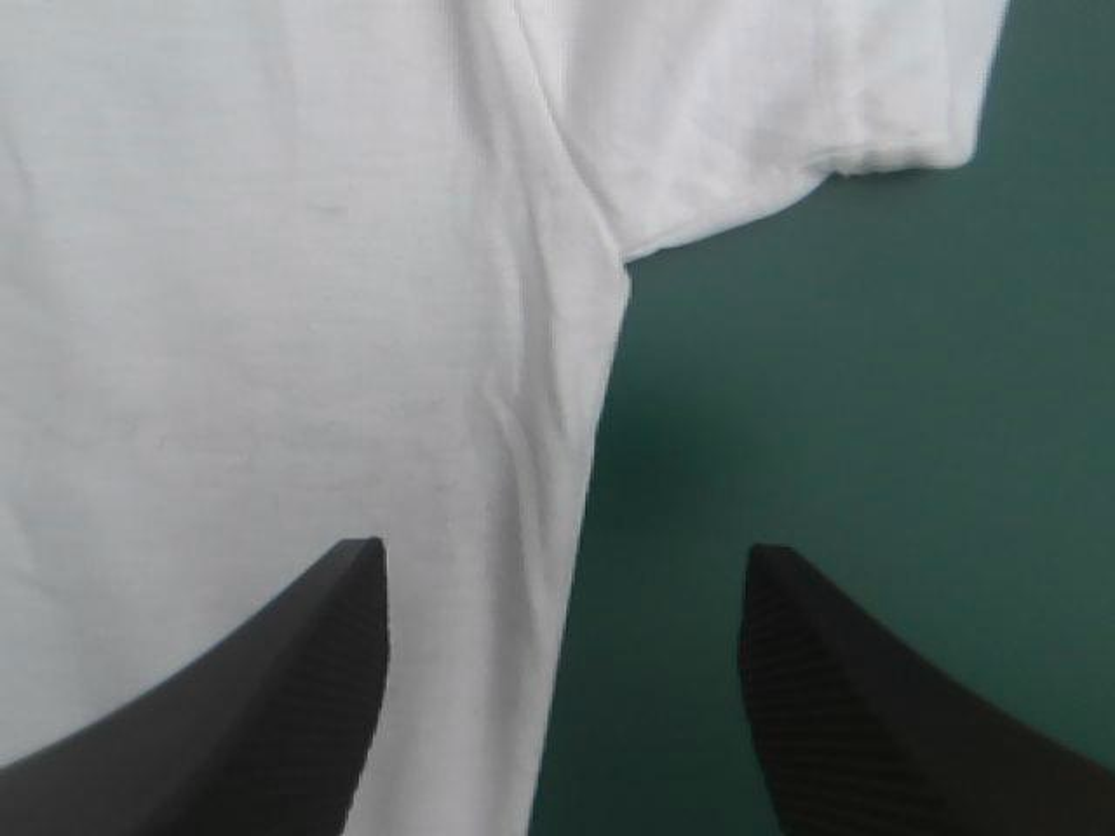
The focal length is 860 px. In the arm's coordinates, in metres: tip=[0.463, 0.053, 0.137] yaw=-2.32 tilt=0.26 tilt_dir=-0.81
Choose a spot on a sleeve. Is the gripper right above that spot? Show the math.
Sleeve: pixel (819, 87)
Where the gripper would land: (556, 501)
Gap right in the image ≈ 0.051 m
Gap up in the image ≈ 0.087 m
Image right, in the arm's axes = (cos(yaw), sin(yaw)) = (cos(-2.32), sin(-2.32)) = (-0.681, -0.732)
Image up, in the arm's axes = (-sin(yaw), cos(yaw)) = (0.732, -0.681)
Move = gap right · image right + gap up · image up = 0.051 · (-0.681, -0.732) + 0.087 · (0.732, -0.681) = (0.029, -0.097) m
Goal = tip + move = (0.463, 0.053) + (0.029, -0.097) = (0.492, -0.044) m
Distance to move = √(0.029² + (-0.097)²) = 0.101 m
Lined up (within 0.02 m)? 0.101 ≥ 0.02, so no
